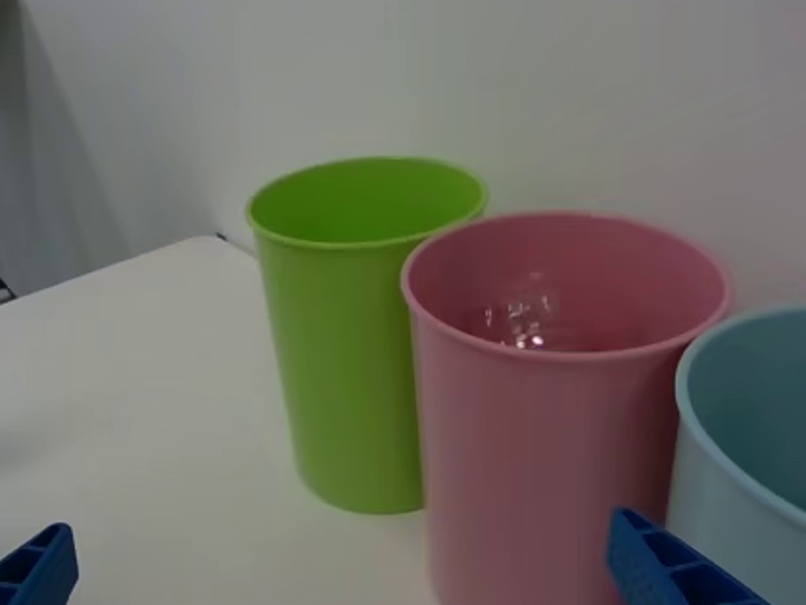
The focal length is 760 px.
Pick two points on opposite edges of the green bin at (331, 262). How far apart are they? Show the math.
Physical size ≈ 25.7 cm
Opposite edges: (307, 485), (376, 158)
Size in pixels = √((376 − 307)² + (485 − 158)²) = 334 px
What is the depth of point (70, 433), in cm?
68.6
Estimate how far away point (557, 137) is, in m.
0.540
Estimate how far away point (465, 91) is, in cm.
59.6
